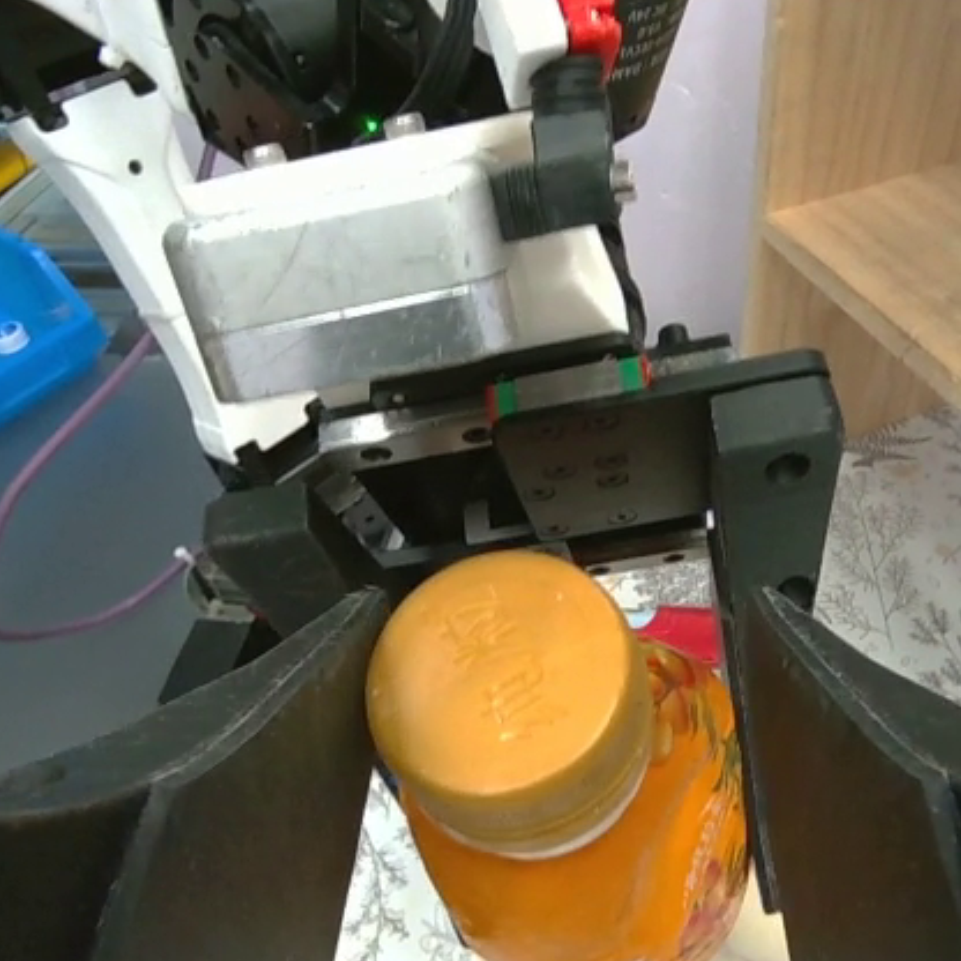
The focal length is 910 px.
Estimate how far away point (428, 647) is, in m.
0.13
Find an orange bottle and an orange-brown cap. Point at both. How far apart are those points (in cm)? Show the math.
Orange bottle: pixel (560, 749), depth: about 11.7 cm
Orange-brown cap: pixel (509, 691), depth: about 12.2 cm
Difference in the image plane: about 0.9 cm
Depth difference = 12.2 - 11.7 = 0.5 cm
Straight-line distance = sqrt(difference in the image plane^2 + depth difference^2) = sqrt(0.9^2 + 0.5^2) = 1.0 cm
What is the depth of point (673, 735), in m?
0.15
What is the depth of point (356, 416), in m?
0.17
